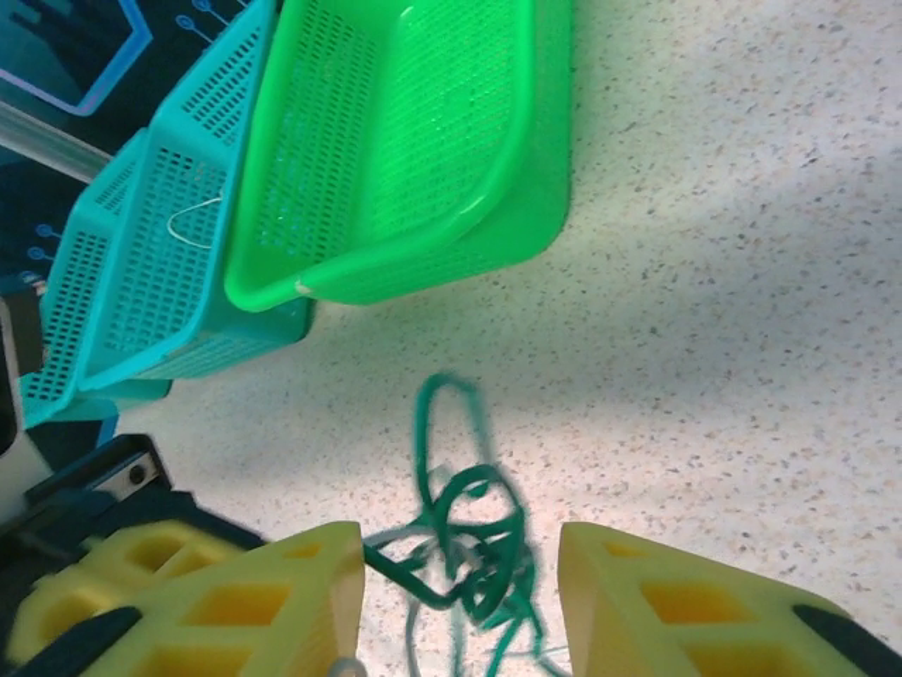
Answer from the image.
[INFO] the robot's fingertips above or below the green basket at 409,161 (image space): below
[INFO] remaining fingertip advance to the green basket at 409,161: 16 in
